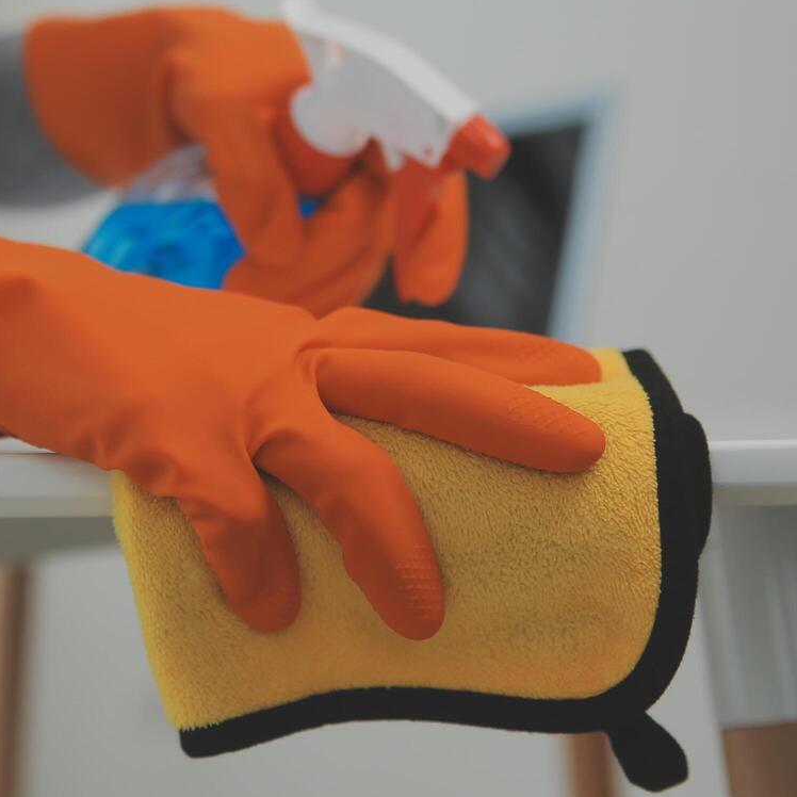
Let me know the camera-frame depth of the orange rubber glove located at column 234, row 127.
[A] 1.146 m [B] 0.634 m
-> [B] 0.634 m
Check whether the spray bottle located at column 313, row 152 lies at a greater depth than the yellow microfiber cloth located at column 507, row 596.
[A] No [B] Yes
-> [B] Yes
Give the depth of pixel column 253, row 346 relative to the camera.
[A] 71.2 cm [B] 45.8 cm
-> [B] 45.8 cm
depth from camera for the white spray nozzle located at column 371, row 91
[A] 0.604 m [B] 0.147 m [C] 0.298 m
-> [A] 0.604 m
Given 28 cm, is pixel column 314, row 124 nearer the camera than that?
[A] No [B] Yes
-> [A] No
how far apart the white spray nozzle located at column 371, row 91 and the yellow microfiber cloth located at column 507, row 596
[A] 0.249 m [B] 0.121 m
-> [A] 0.249 m
